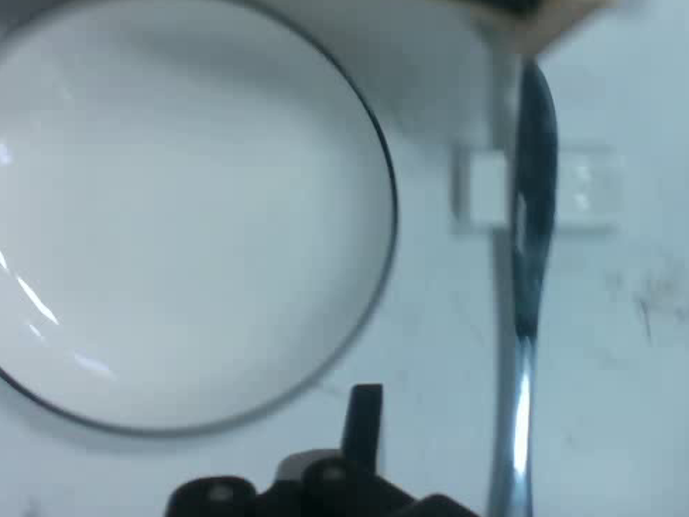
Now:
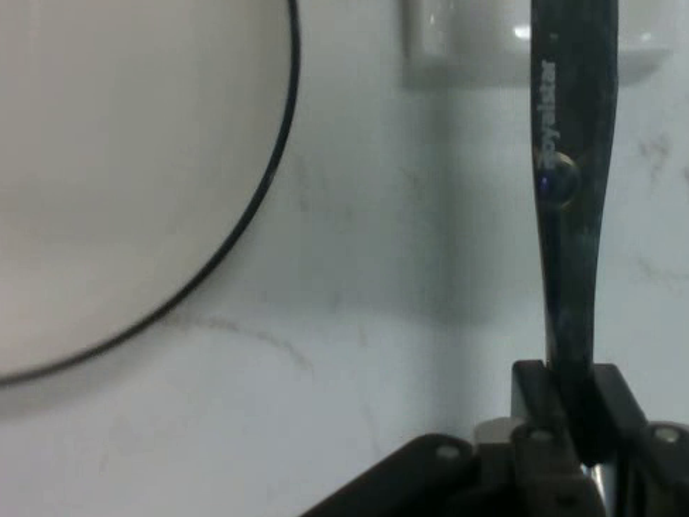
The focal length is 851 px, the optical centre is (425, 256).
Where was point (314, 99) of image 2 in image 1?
[396, 243]
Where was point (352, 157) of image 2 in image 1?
[418, 280]
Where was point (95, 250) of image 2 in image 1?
[254, 337]
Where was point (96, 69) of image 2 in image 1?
[260, 222]
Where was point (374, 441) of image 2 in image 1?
[425, 466]
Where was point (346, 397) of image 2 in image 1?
[407, 436]
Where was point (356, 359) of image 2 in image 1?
[415, 411]
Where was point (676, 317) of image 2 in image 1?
[625, 389]
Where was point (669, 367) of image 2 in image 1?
[619, 422]
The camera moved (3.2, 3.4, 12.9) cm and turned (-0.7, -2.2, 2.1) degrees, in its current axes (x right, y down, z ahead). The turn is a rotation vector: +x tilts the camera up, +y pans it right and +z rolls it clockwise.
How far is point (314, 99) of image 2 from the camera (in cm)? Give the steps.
Same point in image 1: (396, 243)
Lens distortion: small
With the camera's turn undone = (396, 243) rotated by (0.7, 2.2, -2.1) degrees = (428, 233)
Parallax in y = 233 − 99 = 134 px
Pixels from centre = 233 − 256 = -23 px
Depth = (focal length × move down − pixels from centre × move ahead) / parallax = (851 × 3.4 − (-23) × 12.9) / 134 = (2893.4 − (-296.7)) / 134 = 3190.1 / 134 = 23.8 cm
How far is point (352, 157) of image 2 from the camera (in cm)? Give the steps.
Same point in image 1: (418, 280)
Lens distortion: small
With the camera's turn undone = (418, 280) rotated by (0.7, 2.2, -2.1) degrees = (451, 269)
Parallax in y = 269 − 157 = 112 px
Pixels from centre = 269 − 256 = 13 px
Depth = (focal length × move down − pixels from centre × move ahead) / parallax = (851 × 3.4 − 13 × 12.9) / 112 = (2893.4 − 167.7) / 112 = 2725.7 / 112 = 24.3 cm
